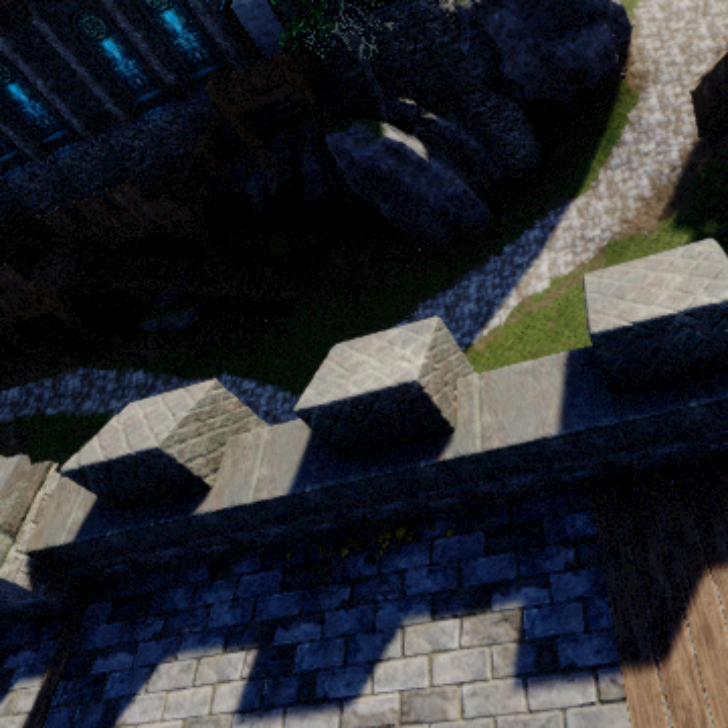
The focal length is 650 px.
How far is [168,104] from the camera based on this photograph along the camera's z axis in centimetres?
2741

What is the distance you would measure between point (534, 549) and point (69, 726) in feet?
18.6

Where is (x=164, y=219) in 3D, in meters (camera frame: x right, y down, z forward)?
(-8.00, -6.18, 27.33)

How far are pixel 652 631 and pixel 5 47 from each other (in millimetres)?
29837

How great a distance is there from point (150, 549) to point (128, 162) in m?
24.8

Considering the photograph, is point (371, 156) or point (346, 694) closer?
point (346, 694)

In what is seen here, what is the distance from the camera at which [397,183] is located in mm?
23446

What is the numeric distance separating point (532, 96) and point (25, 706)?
2281 centimetres

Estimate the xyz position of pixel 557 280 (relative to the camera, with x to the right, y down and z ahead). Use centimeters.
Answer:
(688, -302, 2192)

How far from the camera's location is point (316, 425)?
22.5 feet

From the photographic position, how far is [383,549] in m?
7.73

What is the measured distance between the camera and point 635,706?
18.6 feet

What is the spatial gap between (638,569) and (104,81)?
2823 centimetres

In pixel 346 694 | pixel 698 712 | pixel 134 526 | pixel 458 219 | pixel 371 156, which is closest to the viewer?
pixel 698 712

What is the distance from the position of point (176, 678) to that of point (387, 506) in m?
2.98

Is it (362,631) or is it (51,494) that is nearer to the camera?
(362,631)

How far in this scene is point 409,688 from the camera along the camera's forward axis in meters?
6.78

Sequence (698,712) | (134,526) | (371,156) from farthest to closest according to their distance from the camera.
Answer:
1. (371,156)
2. (134,526)
3. (698,712)

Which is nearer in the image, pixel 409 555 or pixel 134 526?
pixel 409 555

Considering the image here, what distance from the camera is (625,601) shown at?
6.10 m

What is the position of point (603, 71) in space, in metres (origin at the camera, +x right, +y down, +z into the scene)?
(9.36, -11.38, 22.67)

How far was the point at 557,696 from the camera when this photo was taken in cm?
605

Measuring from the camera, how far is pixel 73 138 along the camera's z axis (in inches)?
1160
